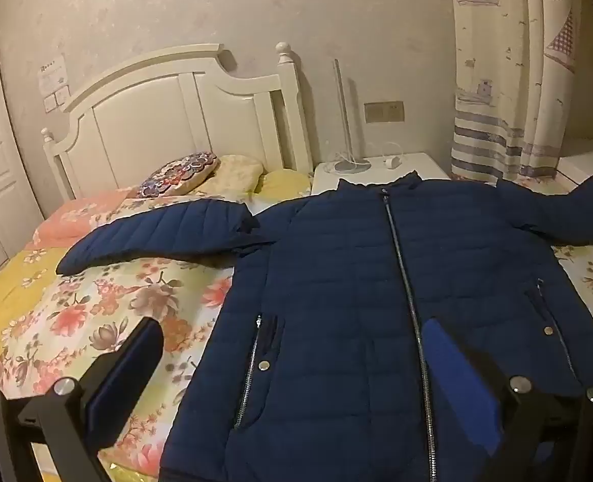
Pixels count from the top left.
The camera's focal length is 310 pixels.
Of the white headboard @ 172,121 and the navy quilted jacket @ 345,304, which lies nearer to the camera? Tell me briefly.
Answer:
That would be the navy quilted jacket.
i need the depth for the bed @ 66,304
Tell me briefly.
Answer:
About 43 centimetres.
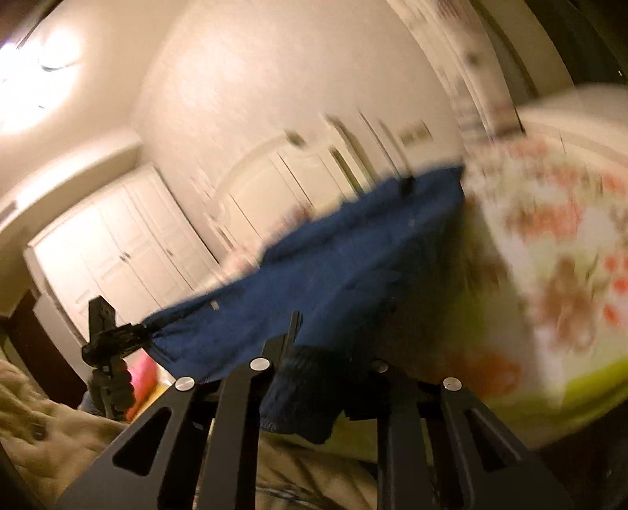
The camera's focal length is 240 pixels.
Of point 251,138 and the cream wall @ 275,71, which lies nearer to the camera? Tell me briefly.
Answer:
That would be the cream wall @ 275,71.
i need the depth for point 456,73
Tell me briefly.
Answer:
About 60 centimetres.
